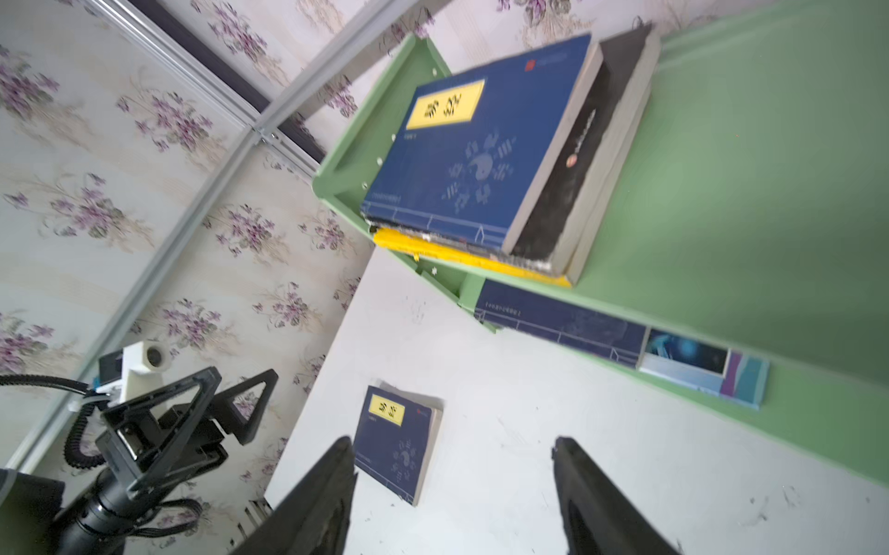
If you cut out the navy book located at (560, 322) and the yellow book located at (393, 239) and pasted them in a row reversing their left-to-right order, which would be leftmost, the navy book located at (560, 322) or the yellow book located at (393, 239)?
The navy book

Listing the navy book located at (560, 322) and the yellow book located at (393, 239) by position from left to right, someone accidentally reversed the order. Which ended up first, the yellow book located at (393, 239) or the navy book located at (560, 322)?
The navy book

